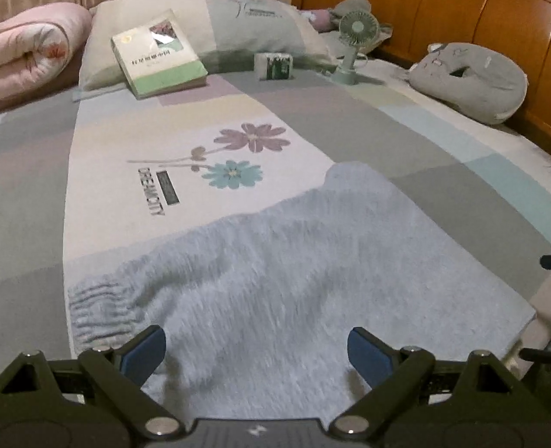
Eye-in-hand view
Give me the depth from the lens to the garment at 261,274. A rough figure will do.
around 22 cm

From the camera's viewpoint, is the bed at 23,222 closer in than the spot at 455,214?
yes

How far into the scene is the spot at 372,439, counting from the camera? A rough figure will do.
around 5 cm

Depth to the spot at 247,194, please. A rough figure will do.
around 36 cm

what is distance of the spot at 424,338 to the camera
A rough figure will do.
around 20 cm

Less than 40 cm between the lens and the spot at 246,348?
yes

